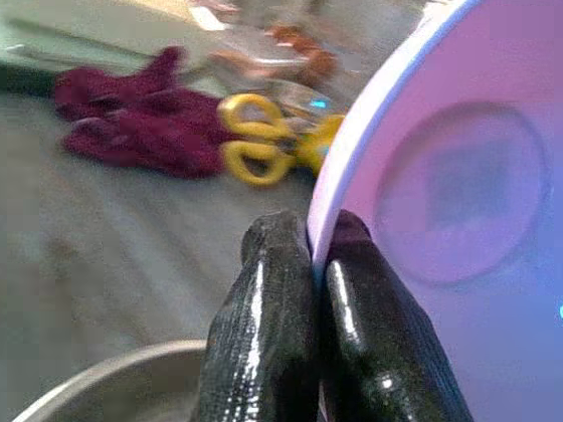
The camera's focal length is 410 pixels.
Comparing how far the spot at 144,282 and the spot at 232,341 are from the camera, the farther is the spot at 144,282.
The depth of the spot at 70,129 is 29.7 centimeters.
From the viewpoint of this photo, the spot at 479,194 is 13.3 centimeters away.
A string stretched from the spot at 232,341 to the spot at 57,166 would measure 24.8 centimeters.
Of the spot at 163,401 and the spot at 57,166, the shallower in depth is the spot at 163,401.
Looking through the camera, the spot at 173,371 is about 15.9 centimeters away.
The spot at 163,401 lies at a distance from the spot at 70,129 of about 21.9 centimeters.
